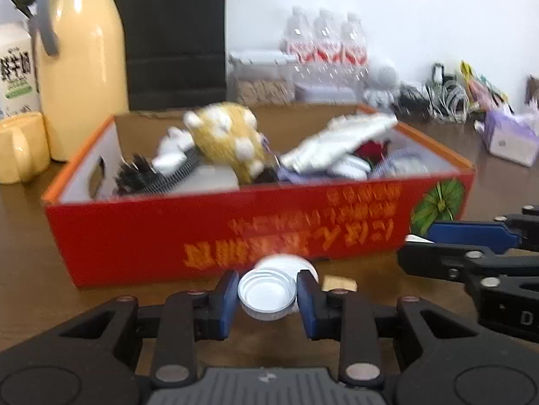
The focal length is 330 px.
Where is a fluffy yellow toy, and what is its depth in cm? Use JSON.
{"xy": [223, 129], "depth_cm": 26.4}
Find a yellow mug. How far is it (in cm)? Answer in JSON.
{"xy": [17, 143], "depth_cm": 30.8}
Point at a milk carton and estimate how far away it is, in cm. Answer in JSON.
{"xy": [12, 66], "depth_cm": 37.9}
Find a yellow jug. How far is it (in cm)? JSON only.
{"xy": [80, 46], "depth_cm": 34.5}
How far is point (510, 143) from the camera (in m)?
0.473
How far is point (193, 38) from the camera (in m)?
0.501
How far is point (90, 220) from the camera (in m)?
0.175
